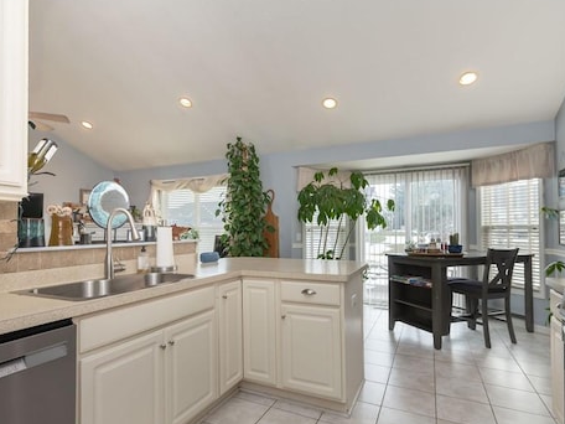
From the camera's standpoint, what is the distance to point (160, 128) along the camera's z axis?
4.80 m

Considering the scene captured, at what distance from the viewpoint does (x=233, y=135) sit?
4.72 meters

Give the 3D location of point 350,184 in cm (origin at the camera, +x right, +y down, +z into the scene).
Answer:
(101, -41, 513)

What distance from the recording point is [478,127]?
3862 millimetres

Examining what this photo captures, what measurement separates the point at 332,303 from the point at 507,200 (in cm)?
344

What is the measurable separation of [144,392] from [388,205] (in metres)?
3.97

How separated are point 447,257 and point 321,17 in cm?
249

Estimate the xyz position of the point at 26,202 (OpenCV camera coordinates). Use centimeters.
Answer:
(-130, -5, 166)

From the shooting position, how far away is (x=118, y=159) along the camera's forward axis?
19.7 feet

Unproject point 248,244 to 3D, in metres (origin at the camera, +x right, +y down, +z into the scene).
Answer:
(-0.46, 0.44, 4.39)

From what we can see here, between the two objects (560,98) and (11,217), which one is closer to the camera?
(11,217)

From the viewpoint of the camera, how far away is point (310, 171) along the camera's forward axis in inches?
192

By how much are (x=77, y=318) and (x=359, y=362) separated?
190 cm

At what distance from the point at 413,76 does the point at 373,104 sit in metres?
0.52

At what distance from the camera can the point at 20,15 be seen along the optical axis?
51.6 inches

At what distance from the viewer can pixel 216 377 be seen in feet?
6.43

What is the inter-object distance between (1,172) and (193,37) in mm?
2408

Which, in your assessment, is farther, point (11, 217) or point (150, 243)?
point (150, 243)

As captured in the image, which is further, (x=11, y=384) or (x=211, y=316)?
(x=211, y=316)

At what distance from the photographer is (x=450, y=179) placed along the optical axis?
471cm

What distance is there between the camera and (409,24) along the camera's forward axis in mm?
2768

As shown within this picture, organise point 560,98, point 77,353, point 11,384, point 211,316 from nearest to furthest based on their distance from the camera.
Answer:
point 11,384 < point 77,353 < point 211,316 < point 560,98

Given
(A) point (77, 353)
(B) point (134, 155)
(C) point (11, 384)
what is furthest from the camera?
(B) point (134, 155)
